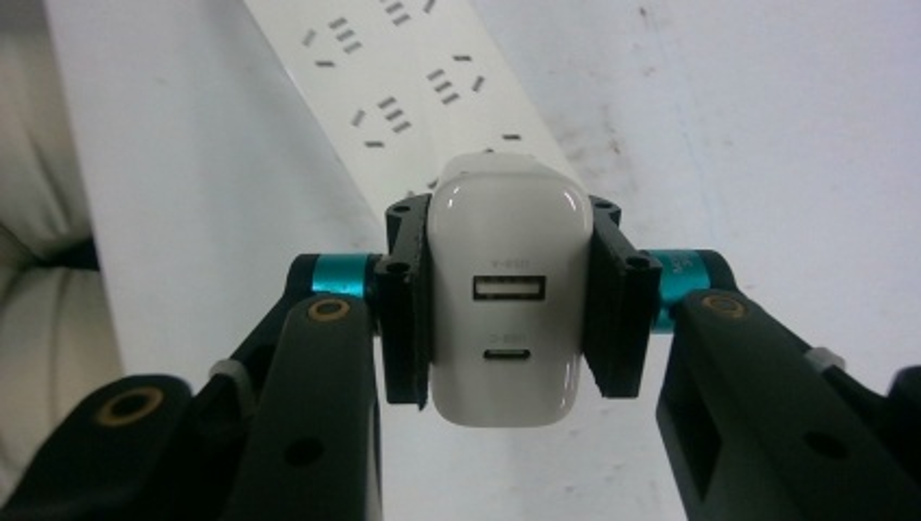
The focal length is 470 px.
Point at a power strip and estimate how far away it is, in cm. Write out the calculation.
Location: (413, 94)
Edge pixels: (330, 138), (491, 39)
Size in the image = √((491 − 330)² + (138 − 39)²) = 189 px
Actual size ≈ 8.5 cm
Distance = focal length × actual size / size in the image = 470 × 8.5 / 189 = 21.1 cm
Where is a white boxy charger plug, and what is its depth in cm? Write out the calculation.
Location: (509, 211)
Edge pixels: (433, 290), (585, 290)
Size in the image = 585 − 433 = 152 px
Actual size ≈ 3.0 cm
Distance = focal length × actual size / size in the image = 470 × 3.0 / 152 = 9.3 cm
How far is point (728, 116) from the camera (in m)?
0.249
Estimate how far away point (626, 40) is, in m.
0.247
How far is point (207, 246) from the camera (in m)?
0.230
